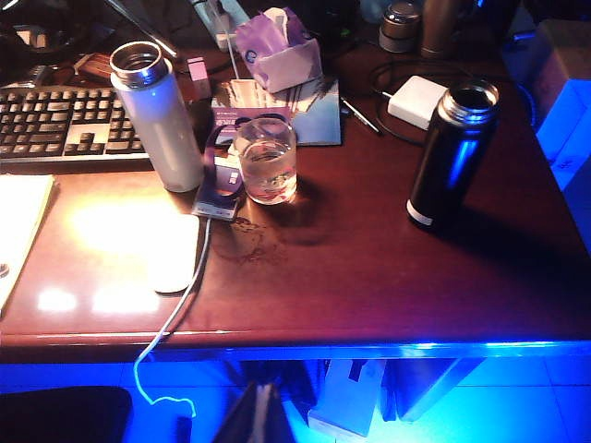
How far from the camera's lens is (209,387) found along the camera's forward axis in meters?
1.27

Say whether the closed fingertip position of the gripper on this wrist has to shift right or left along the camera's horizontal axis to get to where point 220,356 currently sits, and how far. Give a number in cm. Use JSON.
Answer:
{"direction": "left", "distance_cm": 9.0}

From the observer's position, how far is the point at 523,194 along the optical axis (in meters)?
0.58

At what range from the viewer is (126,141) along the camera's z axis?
622 mm

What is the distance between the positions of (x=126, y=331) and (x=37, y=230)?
207 mm

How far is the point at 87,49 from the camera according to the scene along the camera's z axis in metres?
0.76

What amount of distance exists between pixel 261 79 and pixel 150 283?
0.37 meters

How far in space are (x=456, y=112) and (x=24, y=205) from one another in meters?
0.56

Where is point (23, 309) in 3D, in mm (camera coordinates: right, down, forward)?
(-335, 104, 504)

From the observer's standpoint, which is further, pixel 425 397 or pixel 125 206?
pixel 425 397

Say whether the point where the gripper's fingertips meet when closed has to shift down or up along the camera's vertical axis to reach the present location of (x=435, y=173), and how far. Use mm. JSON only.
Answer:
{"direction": "up", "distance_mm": 92}

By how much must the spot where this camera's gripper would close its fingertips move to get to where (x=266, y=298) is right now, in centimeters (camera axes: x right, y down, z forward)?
(-3.5, 5.4, 40.9)

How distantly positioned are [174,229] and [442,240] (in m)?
0.35

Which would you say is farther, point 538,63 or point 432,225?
point 538,63

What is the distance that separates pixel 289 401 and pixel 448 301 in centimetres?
91.2

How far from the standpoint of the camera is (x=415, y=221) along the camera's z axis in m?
0.56

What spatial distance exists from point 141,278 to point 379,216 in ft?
1.04

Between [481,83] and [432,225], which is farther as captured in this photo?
[432,225]

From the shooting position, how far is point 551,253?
0.53 meters

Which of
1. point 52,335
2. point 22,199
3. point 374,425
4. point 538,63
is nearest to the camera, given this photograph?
point 52,335

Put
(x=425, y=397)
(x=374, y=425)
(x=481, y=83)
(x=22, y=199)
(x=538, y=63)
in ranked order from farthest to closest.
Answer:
(x=374, y=425) → (x=425, y=397) → (x=538, y=63) → (x=22, y=199) → (x=481, y=83)

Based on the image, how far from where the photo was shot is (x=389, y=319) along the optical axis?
0.48m

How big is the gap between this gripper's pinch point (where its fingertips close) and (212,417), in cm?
127.3

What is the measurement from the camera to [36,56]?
0.68m

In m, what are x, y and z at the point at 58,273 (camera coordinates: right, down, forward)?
(-0.307, 0.064, 0.529)

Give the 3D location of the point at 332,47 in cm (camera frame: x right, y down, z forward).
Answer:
(5.4, -32.1, 77.1)

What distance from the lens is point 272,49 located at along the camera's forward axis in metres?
0.64
